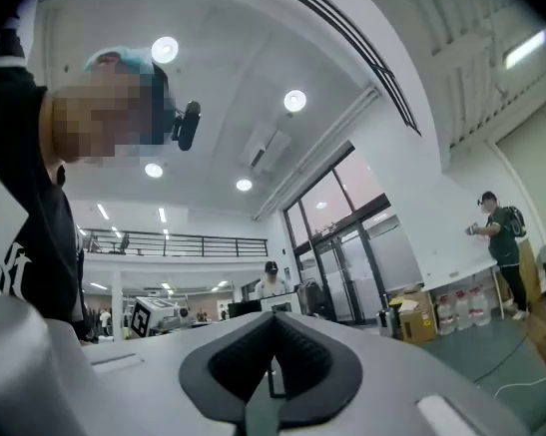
the spot at (399, 236)-the spot at (140, 262) closer to camera: The spot at (399, 236)
the spot at (309, 137) distance from lens: 4.5 m
range to the spot at (343, 185): 4.0 m
the spot at (275, 120) vs the spot at (293, 200) closest: The spot at (275, 120)
depth reading for the spot at (139, 220): 4.9 m
